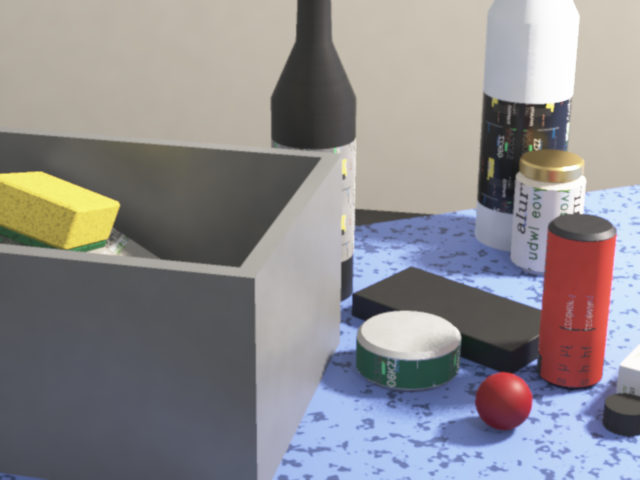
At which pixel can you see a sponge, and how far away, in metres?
[54,213], 0.910 metres

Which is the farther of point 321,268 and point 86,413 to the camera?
point 321,268

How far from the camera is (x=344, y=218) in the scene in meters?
1.15

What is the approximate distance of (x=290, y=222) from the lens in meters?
0.90

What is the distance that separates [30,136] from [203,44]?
8.413 ft

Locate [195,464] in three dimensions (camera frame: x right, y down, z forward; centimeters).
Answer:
(-8.4, 15.1, 86.6)

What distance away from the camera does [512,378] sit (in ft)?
3.13

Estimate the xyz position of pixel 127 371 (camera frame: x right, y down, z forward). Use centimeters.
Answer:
(-12.8, 8.7, 85.1)

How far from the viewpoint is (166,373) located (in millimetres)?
845

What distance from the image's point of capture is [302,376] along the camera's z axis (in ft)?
3.17

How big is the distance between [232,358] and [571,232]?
0.991 feet

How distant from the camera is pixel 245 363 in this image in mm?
828

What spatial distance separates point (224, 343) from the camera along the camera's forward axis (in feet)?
2.71

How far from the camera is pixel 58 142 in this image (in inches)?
42.49

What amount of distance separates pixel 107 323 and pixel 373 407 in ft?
0.82

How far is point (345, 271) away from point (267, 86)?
8.174 feet

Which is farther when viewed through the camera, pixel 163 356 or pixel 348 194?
pixel 348 194

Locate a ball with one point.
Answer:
(503, 401)

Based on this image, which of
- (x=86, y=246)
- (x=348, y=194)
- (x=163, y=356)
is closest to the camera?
(x=163, y=356)
